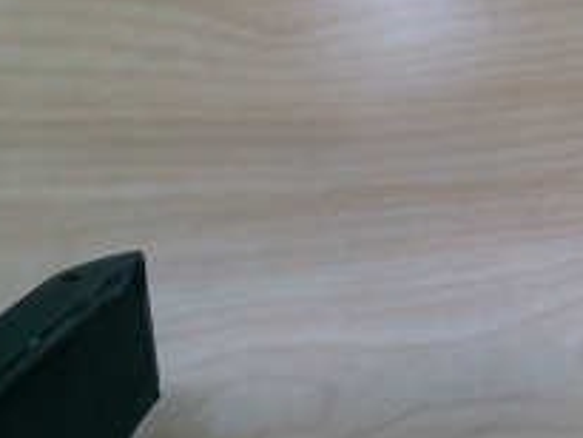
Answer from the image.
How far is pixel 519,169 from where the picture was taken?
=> Pixel 519,169 sits about 14.2 cm away.
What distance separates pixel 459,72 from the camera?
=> Looks like 15.8 cm.
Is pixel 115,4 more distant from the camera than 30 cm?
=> Nope
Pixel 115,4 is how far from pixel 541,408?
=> I'd say 13.8 cm.
